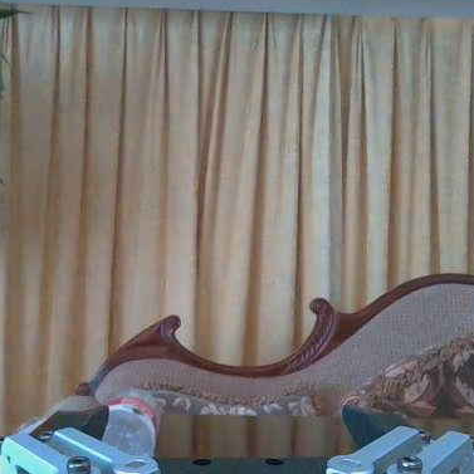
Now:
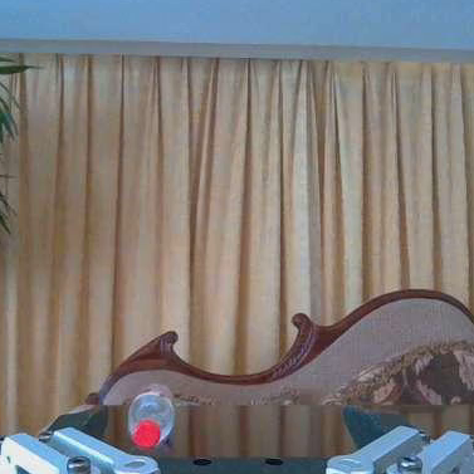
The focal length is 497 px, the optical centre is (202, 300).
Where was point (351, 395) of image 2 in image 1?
[378, 393]
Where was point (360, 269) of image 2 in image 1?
[385, 251]
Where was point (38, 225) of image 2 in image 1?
[30, 196]
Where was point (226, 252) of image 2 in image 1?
[237, 229]
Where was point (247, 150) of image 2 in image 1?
[262, 116]
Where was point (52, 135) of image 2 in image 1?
[46, 96]
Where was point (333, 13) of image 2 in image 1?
out of view
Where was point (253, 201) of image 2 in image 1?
[268, 174]
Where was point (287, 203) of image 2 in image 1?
[306, 175]
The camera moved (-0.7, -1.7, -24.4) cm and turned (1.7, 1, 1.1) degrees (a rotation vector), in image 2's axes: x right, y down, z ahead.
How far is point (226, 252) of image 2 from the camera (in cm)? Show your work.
In image 1: (237, 229)
Lens distortion: small
With the camera's turn undone = (237, 229) rotated by (-1.7, -1, -1.1) degrees = (227, 243)
Shift in y = 243 - 252 = -9 px, too small to triangulate
Estimated depth ~ 263.8 cm
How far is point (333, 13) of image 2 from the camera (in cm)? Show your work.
In image 1: out of view, so can't triangulate
Estimated depth ~ 215.0 cm
